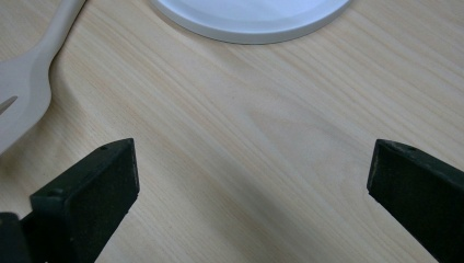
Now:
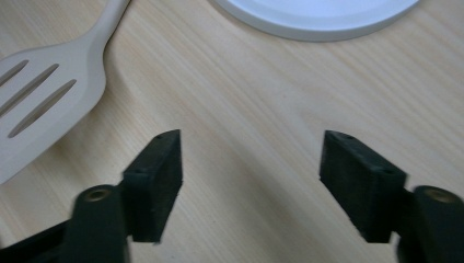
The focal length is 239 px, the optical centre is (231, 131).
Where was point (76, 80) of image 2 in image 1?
[17, 97]
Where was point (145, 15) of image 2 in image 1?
[92, 30]
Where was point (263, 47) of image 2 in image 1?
[210, 53]
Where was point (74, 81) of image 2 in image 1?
[15, 98]
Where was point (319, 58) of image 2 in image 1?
[263, 59]
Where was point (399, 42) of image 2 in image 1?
[336, 39]
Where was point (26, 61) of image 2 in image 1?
out of view
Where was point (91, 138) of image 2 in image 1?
[40, 155]
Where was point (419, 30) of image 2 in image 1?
[353, 28]
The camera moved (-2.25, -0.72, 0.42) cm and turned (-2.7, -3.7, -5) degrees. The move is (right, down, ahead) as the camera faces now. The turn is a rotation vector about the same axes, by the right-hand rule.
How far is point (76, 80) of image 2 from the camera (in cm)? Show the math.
In image 1: (17, 97)
Lens distortion: small
With the camera's turn undone = (17, 97) rotated by (2.7, 3.7, 5) degrees = (46, 70)
Parallax in x = 46 - 76 = -30 px
Pixels from centre = 46 - 231 = -185 px
Depth = (focal length * move right - pixels from centre * move ahead) / parallax = (239 * (-2.25) - (-185) * 0.42) / (-30) = (-537.75 - (-77.7)) / (-30) = -460.05 / (-30) = 15.3 cm
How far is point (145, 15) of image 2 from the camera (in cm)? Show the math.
In image 1: (92, 30)
Lens distortion: small
With the camera's turn undone = (92, 30) rotated by (2.7, 3.7, 5) degrees = (119, 9)
Parallax in x = 119 - 145 = -26 px
Pixels from centre = 119 - 231 = -112 px
Depth = (focal length * move right - pixels from centre * move ahead) / parallax = (239 * (-2.25) - (-112) * 0.42) / (-26) = (-537.75 - (-47.04)) / (-26) = -490.71 / (-26) = 18.9 cm
